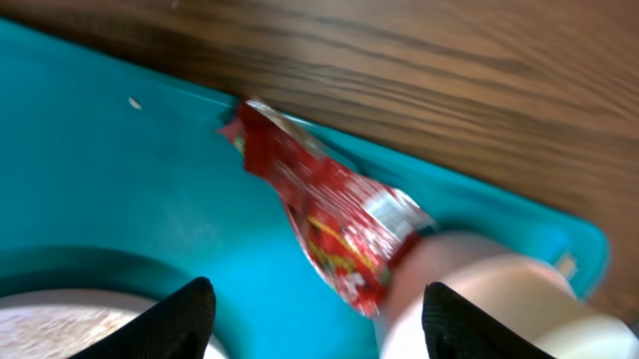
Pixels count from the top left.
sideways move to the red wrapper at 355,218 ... right: 2 cm
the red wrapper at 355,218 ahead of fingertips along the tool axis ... 7 cm
